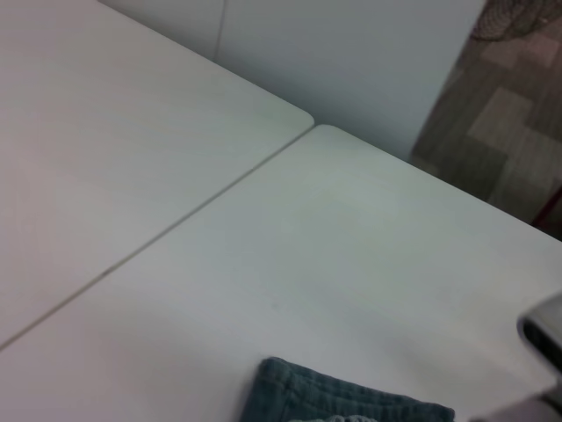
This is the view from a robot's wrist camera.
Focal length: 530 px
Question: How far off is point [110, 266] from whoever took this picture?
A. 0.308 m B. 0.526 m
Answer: B. 0.526 m

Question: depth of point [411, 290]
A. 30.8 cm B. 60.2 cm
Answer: B. 60.2 cm

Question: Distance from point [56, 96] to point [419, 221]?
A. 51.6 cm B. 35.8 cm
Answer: A. 51.6 cm

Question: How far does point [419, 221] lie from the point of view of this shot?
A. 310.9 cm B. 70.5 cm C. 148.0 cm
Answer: B. 70.5 cm

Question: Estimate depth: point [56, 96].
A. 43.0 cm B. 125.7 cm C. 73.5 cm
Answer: C. 73.5 cm

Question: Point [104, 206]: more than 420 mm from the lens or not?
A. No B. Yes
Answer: B. Yes

